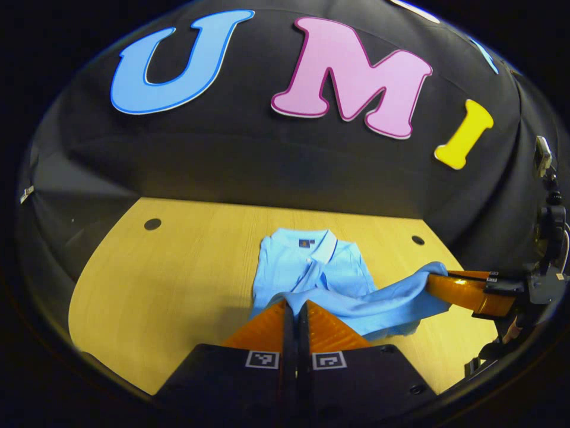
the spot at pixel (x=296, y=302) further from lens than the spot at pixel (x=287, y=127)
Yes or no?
No

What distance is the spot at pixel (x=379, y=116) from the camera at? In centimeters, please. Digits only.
33.5

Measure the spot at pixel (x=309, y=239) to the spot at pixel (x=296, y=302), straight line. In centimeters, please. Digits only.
35.8

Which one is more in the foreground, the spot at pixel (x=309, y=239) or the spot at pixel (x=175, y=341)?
spot at pixel (x=175, y=341)

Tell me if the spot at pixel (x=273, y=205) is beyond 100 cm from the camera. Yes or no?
No

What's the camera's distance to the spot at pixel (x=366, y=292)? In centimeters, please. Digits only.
34.1

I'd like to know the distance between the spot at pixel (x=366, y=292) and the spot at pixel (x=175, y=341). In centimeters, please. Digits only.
38.7

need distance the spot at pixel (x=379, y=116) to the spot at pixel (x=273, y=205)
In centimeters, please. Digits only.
40.2

